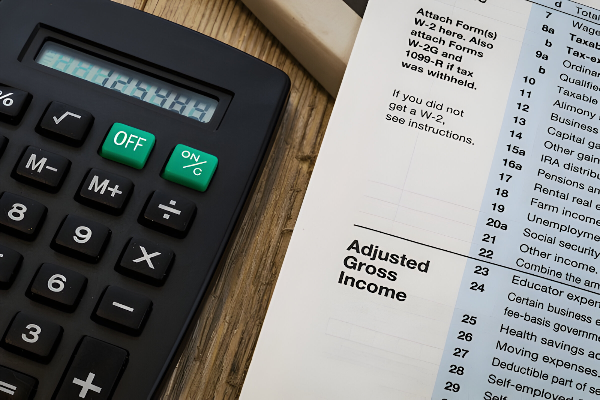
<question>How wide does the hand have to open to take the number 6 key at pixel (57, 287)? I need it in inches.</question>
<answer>Roughly 0.5 inches</answer>
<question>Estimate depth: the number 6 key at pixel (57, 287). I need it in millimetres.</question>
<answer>Roughly 138 millimetres</answer>
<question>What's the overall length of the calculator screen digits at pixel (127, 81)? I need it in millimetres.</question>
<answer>Roughly 45 millimetres</answer>
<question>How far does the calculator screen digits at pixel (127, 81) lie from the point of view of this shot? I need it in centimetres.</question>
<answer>Roughly 15.9 centimetres</answer>
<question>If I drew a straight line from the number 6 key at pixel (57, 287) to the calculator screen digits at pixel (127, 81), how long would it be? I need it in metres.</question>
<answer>Roughly 0.053 metres</answer>
